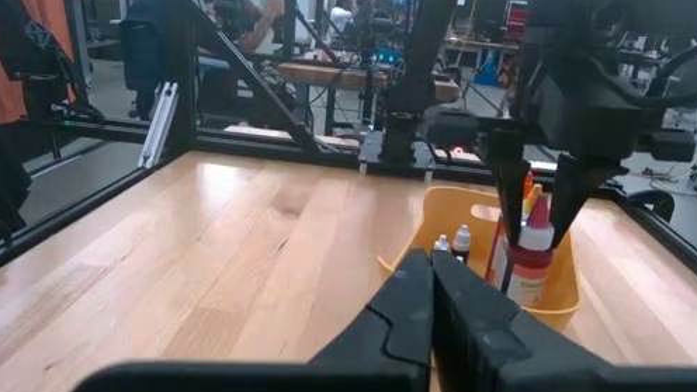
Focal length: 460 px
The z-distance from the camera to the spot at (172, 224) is 52.5 centimeters.
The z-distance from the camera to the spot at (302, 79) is 194.3 centimeters.
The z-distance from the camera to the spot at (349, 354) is 6.2 centimeters.
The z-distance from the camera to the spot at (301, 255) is 48.5 centimeters.
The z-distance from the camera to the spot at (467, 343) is 7.0 centimeters.
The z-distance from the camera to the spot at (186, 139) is 77.1 centimeters.
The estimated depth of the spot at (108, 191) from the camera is 58.3 centimeters.
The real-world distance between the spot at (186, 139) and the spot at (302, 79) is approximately 124.0 centimeters.
